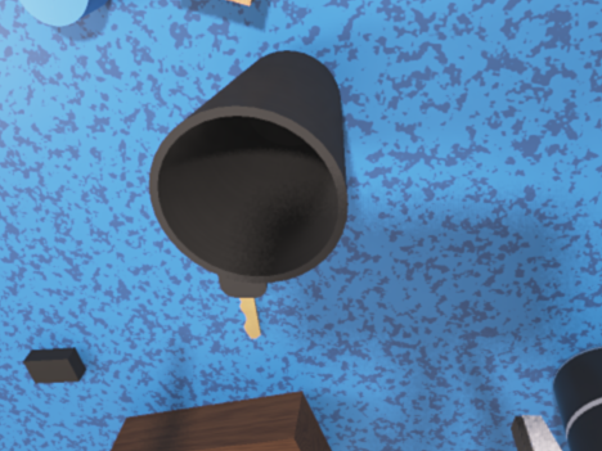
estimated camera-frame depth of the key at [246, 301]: 33cm
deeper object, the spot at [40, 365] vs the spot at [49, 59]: the spot at [40, 365]
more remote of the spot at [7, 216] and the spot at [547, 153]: the spot at [7, 216]
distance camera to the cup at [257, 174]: 26cm
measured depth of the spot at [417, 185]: 29cm
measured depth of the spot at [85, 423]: 42cm
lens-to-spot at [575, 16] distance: 24cm
